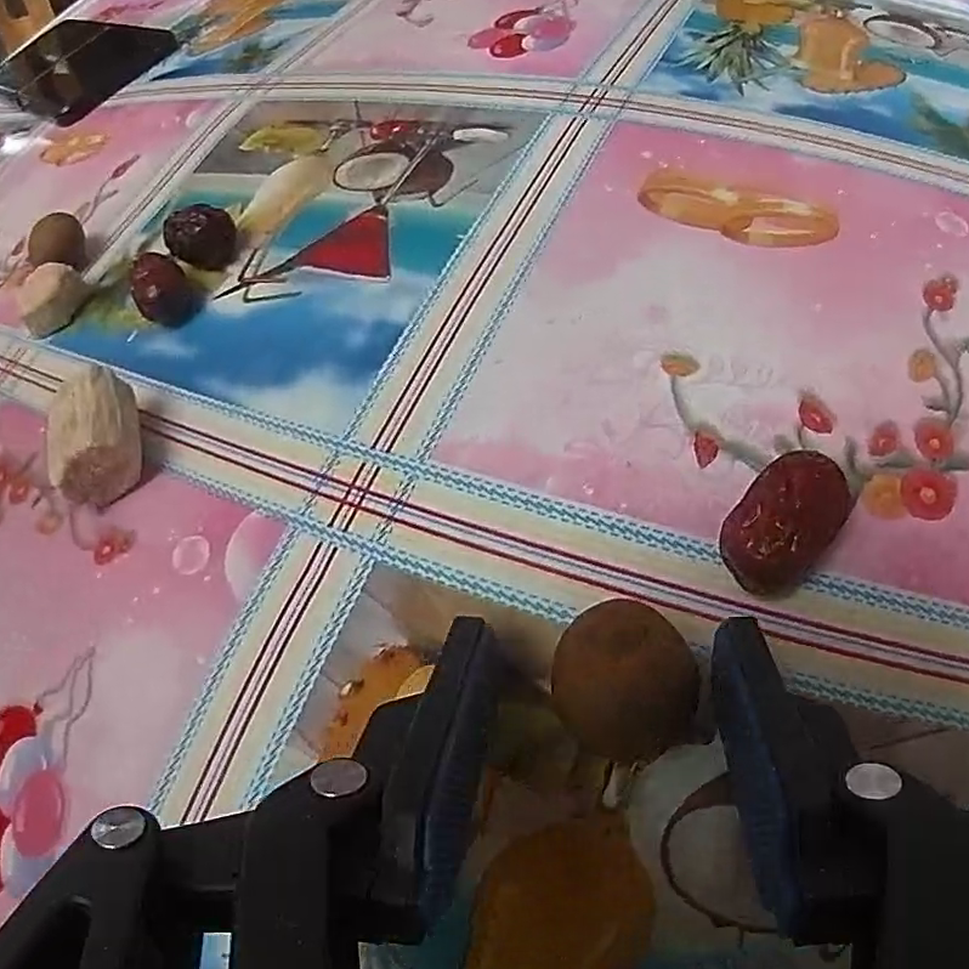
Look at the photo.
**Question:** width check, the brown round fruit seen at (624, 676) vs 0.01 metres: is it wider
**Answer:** Yes.

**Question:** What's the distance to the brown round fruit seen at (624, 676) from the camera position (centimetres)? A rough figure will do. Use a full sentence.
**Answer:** The estimated depth of the brown round fruit seen at (624, 676) from the camera is 11 centimetres.

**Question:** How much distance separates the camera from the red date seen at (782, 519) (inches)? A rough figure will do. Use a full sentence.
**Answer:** The distance between the lens and the red date seen at (782, 519) is 5 inches.

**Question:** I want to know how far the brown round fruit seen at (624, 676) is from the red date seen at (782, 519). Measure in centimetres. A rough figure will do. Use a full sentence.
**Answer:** From the brown round fruit seen at (624, 676) to the red date seen at (782, 519) it is 4 centimetres.

